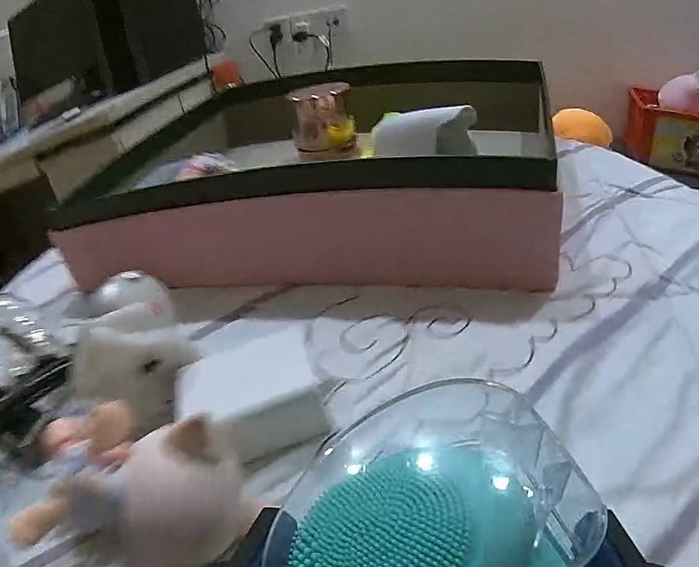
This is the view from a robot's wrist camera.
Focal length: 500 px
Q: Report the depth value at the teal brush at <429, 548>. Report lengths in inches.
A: Around 3.0 inches.
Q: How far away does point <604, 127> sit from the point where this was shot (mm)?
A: That's 937 millimetres.
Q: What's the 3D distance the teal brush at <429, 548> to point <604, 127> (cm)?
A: Close to 108.1 centimetres.
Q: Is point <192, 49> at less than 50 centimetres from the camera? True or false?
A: False
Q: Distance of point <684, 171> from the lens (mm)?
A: 946 millimetres, roughly.
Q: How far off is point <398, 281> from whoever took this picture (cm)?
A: Approximately 21.6 centimetres.
